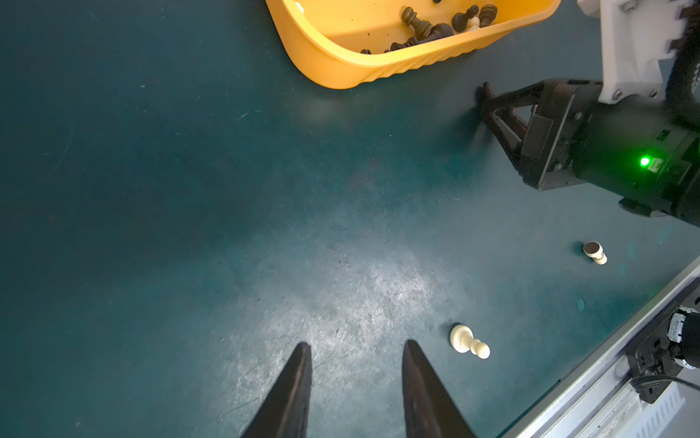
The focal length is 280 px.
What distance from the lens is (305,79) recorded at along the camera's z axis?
8.16 inches

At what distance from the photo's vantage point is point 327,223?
211mm

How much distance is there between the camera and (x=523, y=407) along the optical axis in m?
0.27

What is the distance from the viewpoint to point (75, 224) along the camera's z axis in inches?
6.39

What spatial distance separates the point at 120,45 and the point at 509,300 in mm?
358

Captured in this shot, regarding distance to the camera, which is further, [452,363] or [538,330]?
[538,330]

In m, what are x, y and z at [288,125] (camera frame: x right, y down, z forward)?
(-0.045, -0.065, 0.203)

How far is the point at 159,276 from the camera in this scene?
0.17 m

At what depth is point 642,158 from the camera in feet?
0.49

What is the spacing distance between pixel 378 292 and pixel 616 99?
0.20 metres

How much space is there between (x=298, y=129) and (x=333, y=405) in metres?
0.19

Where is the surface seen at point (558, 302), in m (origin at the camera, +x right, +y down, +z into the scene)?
(0.221, 0.083, 0.291)

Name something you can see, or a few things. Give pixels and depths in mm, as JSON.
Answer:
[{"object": "box", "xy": [350, 69], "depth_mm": 165}, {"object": "cream pawn", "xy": [469, 344], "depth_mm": 234}]

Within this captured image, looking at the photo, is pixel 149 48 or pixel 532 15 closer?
pixel 149 48

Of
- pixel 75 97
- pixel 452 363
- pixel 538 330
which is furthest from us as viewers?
pixel 538 330

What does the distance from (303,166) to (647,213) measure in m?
0.22

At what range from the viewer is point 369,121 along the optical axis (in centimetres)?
22.4

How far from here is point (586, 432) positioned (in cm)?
29.6
